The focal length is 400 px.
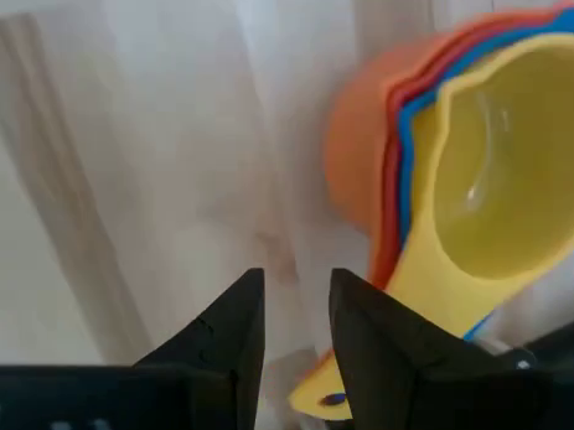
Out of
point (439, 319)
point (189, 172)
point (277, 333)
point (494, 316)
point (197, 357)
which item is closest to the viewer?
point (197, 357)

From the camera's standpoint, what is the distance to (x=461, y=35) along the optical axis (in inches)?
4.05

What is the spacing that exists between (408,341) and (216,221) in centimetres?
10.5

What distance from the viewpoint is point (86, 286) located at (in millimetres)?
147

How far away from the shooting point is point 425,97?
0.099 m

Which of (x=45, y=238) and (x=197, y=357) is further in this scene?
(x=45, y=238)

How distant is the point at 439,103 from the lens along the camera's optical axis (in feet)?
0.315

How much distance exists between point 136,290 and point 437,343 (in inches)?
4.80

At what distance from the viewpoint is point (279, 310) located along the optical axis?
182 millimetres

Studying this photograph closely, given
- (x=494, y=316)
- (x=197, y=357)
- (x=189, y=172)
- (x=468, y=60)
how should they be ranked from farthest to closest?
1. (x=494, y=316)
2. (x=189, y=172)
3. (x=468, y=60)
4. (x=197, y=357)

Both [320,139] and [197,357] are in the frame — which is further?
[320,139]

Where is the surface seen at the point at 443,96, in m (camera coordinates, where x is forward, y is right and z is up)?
(0.096, 0.036, 0.028)

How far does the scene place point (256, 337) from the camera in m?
0.079

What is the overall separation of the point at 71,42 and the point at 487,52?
121 mm

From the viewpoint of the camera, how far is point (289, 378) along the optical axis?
19.6 centimetres

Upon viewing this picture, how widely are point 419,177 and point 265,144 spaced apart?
2.79 inches

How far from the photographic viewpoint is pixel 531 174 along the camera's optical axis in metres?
0.140

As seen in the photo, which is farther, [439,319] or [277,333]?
[277,333]

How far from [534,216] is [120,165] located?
0.466ft

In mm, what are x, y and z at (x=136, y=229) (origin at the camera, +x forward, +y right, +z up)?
(148, -57, -6)

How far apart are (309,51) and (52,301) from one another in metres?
0.135

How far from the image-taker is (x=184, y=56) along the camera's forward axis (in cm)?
13.6

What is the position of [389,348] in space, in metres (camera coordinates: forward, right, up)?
(0.067, 0.017, -0.022)
